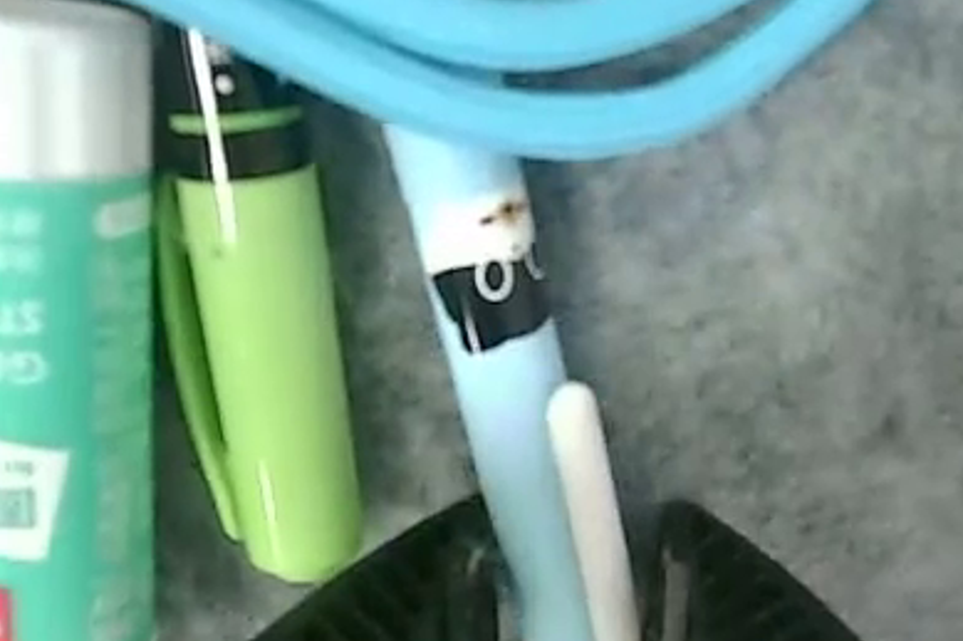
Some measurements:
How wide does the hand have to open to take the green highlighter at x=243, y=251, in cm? roughly 1.6 centimeters
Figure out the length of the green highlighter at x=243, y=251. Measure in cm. It's 5.0 centimeters long.
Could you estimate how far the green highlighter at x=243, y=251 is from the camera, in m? 0.099 meters, roughly.
